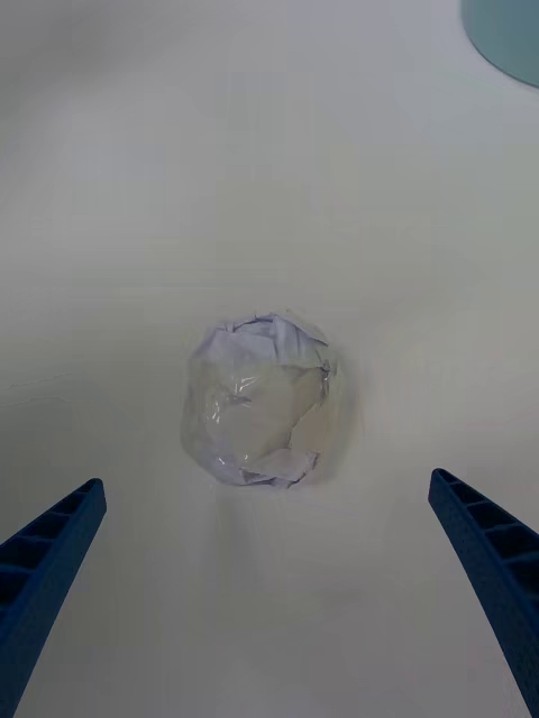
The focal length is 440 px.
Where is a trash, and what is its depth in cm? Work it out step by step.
Position in the image: (274, 399)
Edges: (250, 484), (273, 314)
Apparent size = √((273 − 250)² + (484 − 314)²) = 172 px
Actual size ≈ 7.3 cm
Depth = focal length × actual size ÷ apparent size = 440 × 7.3 ÷ 172 = 18.7 cm
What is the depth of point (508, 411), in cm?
22.5
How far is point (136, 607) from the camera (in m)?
0.21
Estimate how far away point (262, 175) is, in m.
0.28
